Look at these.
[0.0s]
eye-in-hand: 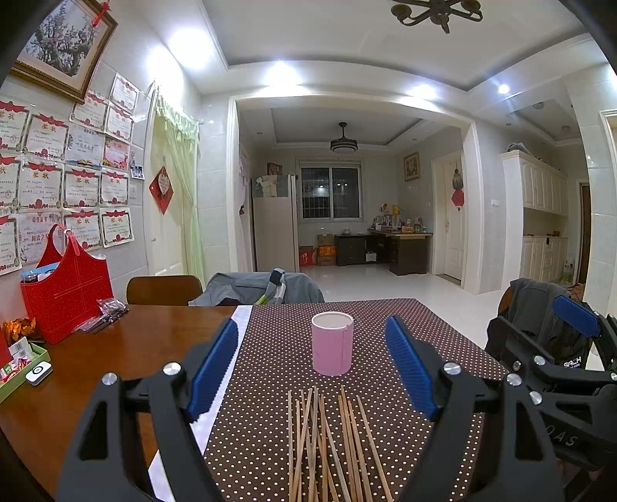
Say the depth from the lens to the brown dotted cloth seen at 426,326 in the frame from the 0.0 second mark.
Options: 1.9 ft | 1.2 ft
1.9 ft
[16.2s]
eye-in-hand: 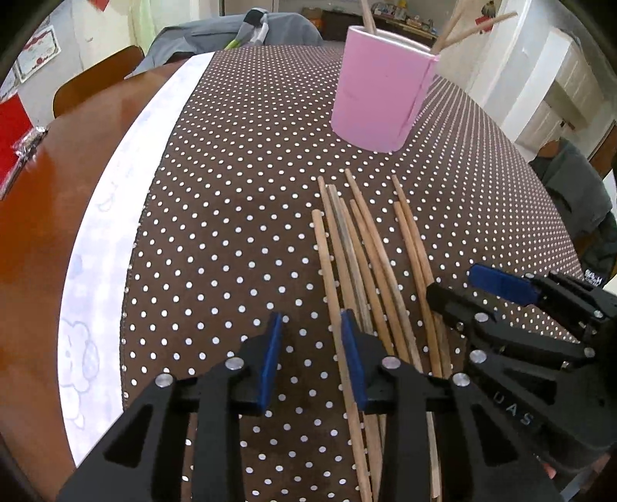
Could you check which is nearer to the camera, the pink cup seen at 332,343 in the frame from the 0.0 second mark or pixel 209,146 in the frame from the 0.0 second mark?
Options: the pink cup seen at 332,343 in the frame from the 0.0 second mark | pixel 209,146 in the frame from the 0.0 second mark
the pink cup seen at 332,343 in the frame from the 0.0 second mark
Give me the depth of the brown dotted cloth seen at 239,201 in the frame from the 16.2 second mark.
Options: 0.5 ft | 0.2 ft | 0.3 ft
0.5 ft
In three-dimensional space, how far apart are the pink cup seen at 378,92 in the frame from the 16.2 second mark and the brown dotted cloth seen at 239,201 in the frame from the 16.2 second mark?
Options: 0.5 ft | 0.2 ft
0.5 ft
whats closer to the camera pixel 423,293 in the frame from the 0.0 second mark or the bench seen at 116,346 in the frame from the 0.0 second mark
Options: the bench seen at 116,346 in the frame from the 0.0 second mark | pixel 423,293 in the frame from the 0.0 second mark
the bench seen at 116,346 in the frame from the 0.0 second mark
